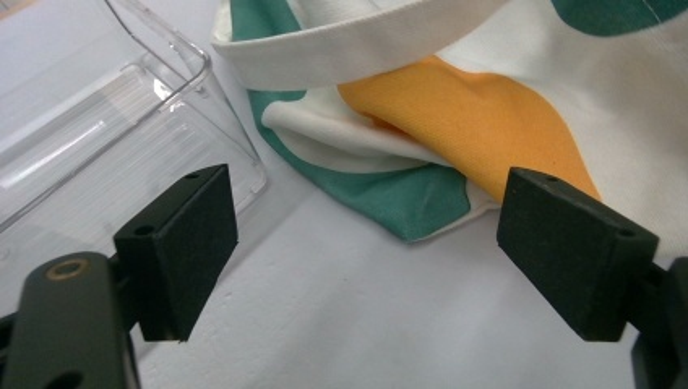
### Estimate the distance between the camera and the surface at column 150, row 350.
Approx. 15.2 cm

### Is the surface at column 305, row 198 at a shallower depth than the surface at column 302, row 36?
No

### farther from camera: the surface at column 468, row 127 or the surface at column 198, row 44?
The surface at column 198, row 44

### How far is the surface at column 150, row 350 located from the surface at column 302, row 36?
Approx. 14.7 cm

